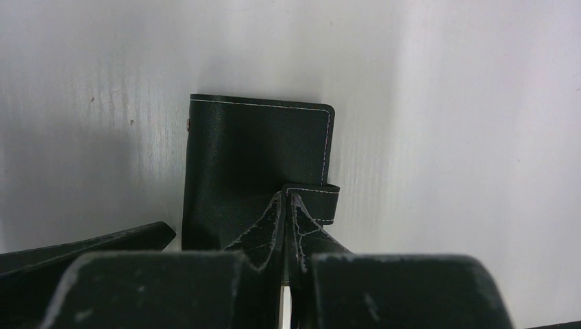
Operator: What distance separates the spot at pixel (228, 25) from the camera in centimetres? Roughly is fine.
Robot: Approx. 15 cm
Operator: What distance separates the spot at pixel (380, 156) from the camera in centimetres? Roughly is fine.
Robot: Approx. 19 cm
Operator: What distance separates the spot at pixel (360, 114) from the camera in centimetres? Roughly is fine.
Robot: Approx. 18 cm
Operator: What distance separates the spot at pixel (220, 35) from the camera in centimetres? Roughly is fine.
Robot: Approx. 15 cm
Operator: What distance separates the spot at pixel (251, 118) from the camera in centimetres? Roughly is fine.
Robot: Approx. 15 cm
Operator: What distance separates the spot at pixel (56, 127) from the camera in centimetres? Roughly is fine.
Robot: Approx. 15 cm
